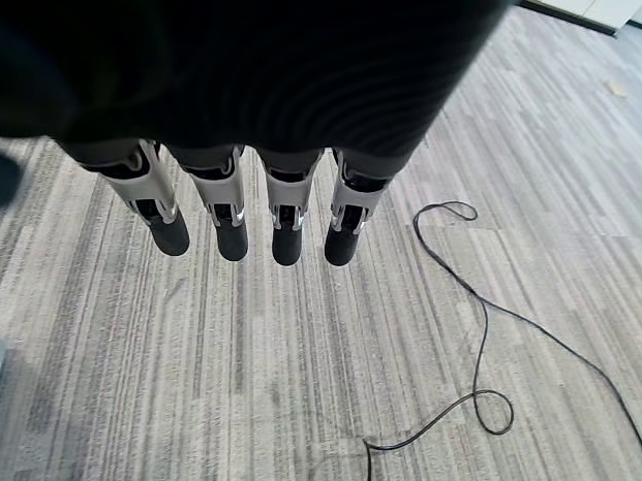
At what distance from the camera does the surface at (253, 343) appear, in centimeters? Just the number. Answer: 56.9
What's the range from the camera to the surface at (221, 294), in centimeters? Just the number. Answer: 59.1
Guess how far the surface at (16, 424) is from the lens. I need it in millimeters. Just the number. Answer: 416
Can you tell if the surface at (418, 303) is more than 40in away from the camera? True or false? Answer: False.
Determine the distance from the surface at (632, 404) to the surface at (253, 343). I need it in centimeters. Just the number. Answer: 80.8
